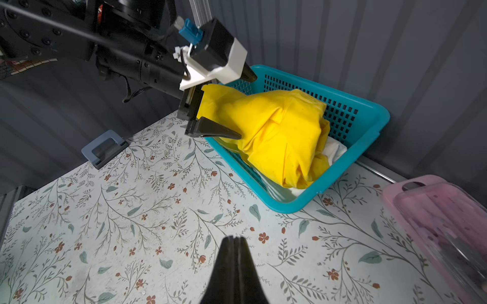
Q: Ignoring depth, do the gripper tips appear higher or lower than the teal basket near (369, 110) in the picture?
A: Lower
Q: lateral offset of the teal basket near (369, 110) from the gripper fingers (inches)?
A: Right: 8.9 in
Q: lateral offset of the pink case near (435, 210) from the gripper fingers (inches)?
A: Right: 11.8 in
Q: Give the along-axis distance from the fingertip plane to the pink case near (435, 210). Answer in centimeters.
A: ~13.2 cm
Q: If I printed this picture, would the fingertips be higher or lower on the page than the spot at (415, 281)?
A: Higher
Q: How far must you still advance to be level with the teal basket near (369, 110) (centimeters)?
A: ~22.7 cm
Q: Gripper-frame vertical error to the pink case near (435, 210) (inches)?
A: Down: 4.2 in
